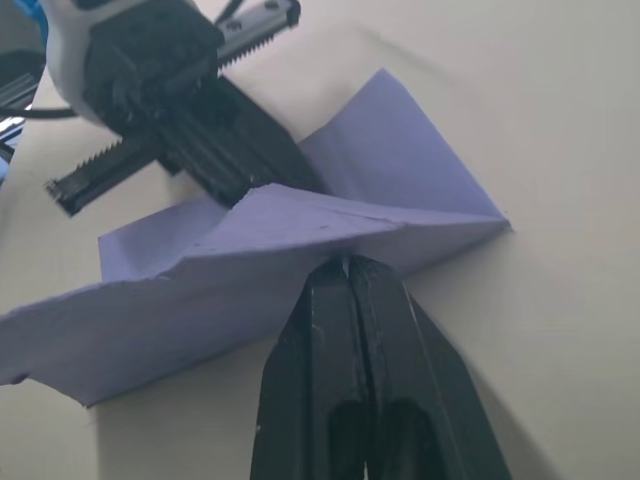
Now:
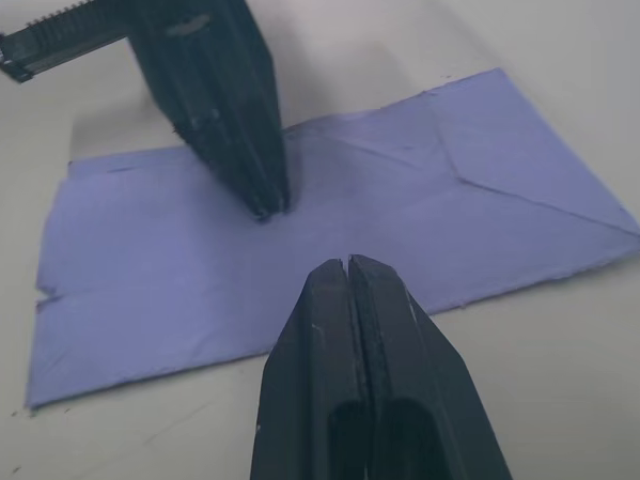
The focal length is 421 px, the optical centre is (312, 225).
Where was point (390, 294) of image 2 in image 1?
on the gripper
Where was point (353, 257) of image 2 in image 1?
on the gripper
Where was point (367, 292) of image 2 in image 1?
on the gripper
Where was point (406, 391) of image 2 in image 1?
on the gripper
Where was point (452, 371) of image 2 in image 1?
on the gripper
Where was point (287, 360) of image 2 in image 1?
on the gripper
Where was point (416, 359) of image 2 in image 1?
on the gripper
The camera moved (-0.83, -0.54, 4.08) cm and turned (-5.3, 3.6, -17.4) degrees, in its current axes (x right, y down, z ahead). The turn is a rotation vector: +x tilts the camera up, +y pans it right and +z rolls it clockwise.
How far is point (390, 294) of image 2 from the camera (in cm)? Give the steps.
Match in image 1: it moves with the camera, so can't triangulate
Depth by eye ~ 7.4 cm
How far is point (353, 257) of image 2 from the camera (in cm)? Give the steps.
Match in image 1: it moves with the camera, so can't triangulate
Depth by eye ~ 8.6 cm
